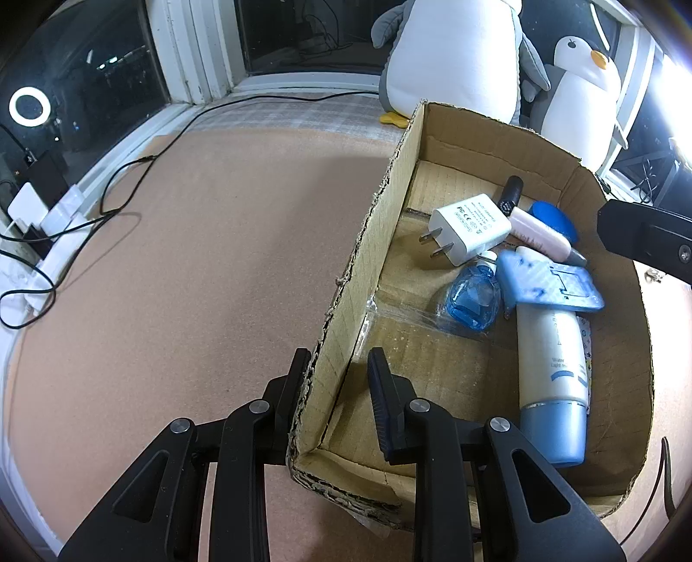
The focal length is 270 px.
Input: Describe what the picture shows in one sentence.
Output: A black gripper reaches over the edge of an open cardboard box holding a white plug adapter, a small blue bottle, a white and blue bottle and other small items, with two plush penguins by the windows behind it.
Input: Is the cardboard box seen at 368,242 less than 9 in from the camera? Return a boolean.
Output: true
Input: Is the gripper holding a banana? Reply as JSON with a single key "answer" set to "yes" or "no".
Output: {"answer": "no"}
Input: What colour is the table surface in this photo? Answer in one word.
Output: Brown
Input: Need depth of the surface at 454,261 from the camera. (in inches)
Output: about 6.1 in
